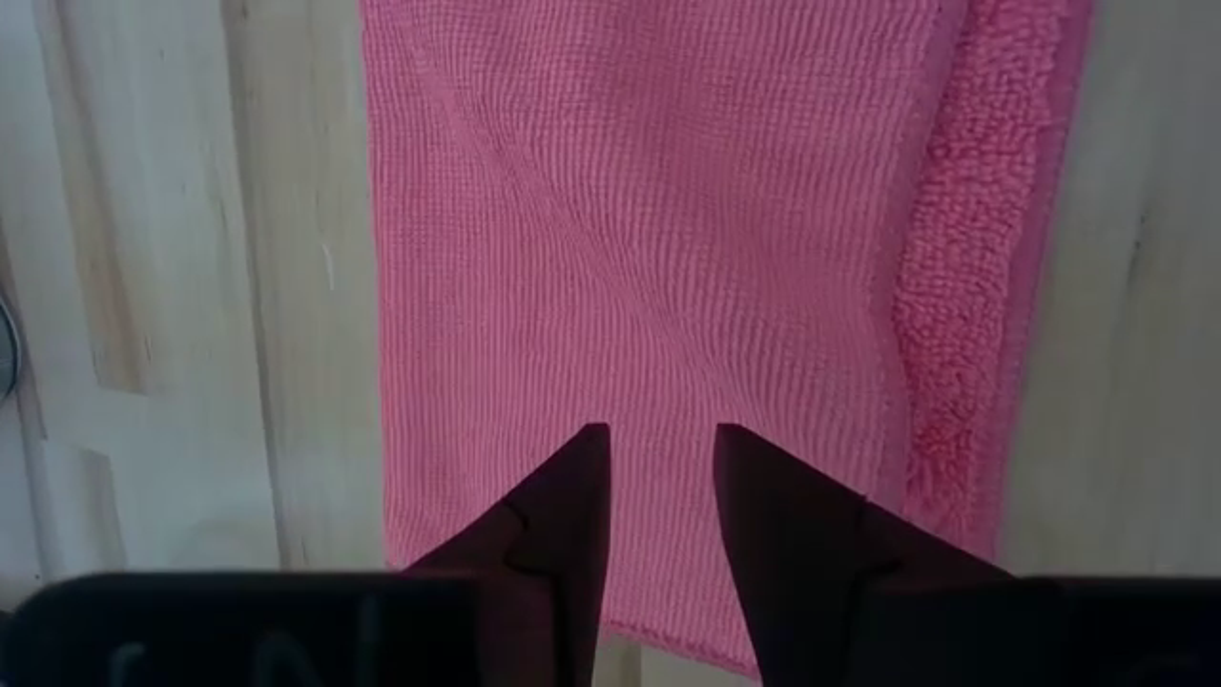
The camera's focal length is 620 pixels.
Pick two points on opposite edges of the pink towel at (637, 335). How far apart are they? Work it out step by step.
Real span ≈ 16.5 cm
Endpoints: (382, 335), (1023, 335)
Span in the image = 1023 - 382 = 641 px
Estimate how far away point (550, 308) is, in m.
0.17
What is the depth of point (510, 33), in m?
0.15
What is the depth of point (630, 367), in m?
0.16
